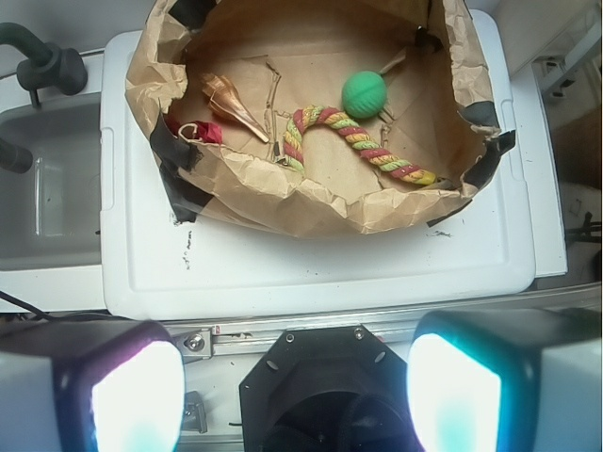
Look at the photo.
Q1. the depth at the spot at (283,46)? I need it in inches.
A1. 12.2 inches

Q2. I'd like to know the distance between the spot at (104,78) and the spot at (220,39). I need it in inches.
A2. 5.2 inches

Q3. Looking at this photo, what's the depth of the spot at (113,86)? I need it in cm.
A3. 31.2 centimeters

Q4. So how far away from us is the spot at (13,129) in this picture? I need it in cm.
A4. 33.7 centimeters

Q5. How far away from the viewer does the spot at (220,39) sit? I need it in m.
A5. 0.302 meters

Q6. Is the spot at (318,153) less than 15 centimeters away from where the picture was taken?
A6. No

